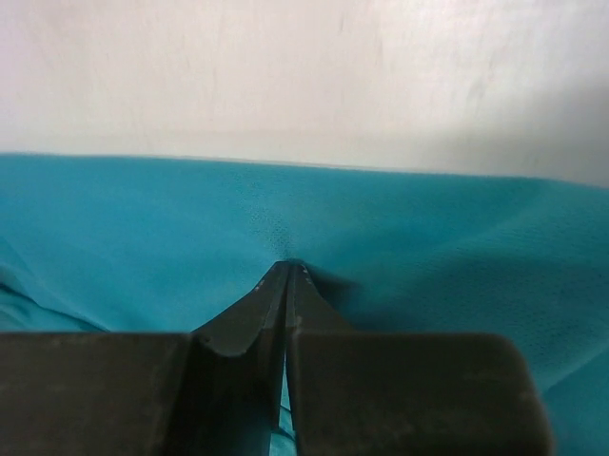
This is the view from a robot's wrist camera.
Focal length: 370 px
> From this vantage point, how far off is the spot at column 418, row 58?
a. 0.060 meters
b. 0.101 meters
b
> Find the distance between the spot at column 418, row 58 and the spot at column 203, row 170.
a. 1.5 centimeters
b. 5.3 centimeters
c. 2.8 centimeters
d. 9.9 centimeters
d
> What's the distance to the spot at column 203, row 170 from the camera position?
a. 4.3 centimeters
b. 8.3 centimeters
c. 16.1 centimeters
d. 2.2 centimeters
c
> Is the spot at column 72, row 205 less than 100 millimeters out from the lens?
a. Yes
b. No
b
